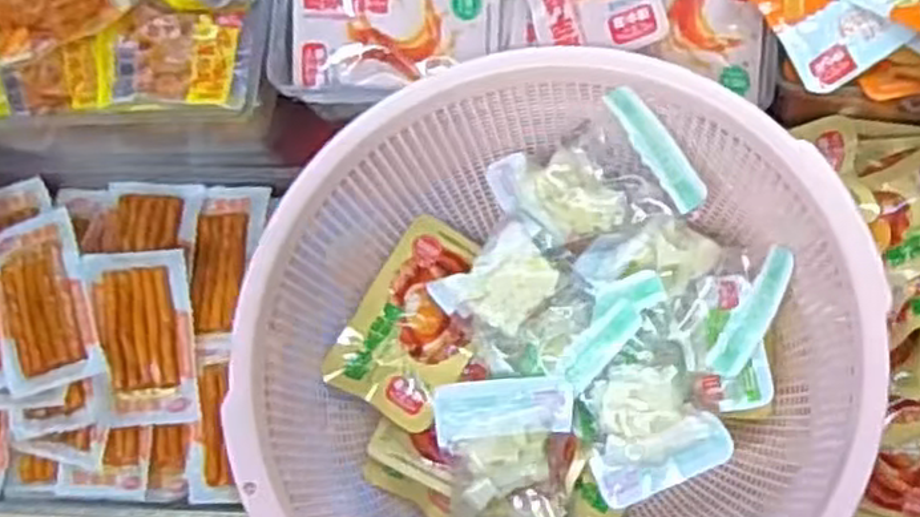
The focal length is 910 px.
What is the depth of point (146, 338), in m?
0.627
